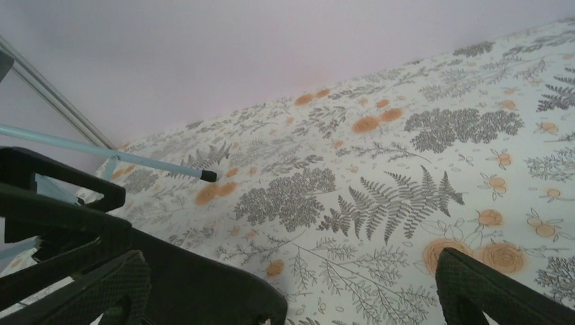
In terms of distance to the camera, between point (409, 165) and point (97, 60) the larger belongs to point (97, 60).
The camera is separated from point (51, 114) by 0.759 meters.
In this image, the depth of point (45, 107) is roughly 0.749 meters.
